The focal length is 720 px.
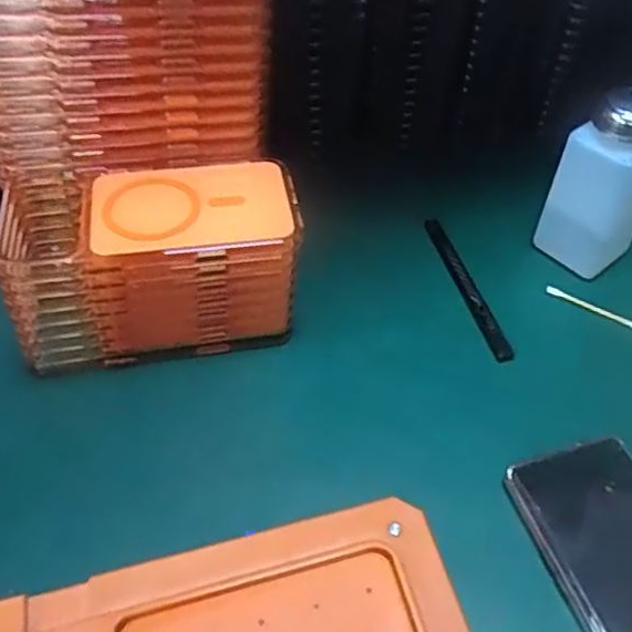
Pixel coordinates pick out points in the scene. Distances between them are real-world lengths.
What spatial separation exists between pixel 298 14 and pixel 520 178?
247mm

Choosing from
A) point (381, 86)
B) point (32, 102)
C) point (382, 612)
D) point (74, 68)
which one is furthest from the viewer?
point (381, 86)

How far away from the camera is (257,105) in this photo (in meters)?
0.450

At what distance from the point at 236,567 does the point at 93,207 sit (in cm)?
22.2

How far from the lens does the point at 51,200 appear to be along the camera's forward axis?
0.471m

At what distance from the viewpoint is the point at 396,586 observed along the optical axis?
30.0 centimetres

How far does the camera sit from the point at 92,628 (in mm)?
289

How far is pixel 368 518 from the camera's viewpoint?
1.051 feet

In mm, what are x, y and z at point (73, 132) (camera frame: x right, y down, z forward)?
(-145, -111, 432)

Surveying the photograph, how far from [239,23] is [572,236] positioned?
0.885ft

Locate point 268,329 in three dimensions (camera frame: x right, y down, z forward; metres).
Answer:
(-0.030, 0.008, 0.454)

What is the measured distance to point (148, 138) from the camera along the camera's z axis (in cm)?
44.6

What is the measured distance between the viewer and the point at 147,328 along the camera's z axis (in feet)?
1.438

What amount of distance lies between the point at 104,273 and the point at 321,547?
190 millimetres

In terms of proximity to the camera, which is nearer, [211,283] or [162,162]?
[211,283]

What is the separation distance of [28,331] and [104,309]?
5.0 centimetres

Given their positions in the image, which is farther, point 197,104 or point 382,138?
point 382,138

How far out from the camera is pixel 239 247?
0.409 m

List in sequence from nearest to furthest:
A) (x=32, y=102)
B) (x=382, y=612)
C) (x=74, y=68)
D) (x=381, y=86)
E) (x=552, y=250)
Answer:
(x=382, y=612) < (x=74, y=68) < (x=32, y=102) < (x=552, y=250) < (x=381, y=86)

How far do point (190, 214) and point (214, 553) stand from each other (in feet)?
0.652

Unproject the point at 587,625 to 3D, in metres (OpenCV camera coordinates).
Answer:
(0.132, 0.150, 0.356)

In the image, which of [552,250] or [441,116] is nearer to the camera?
[552,250]

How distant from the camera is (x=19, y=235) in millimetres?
450
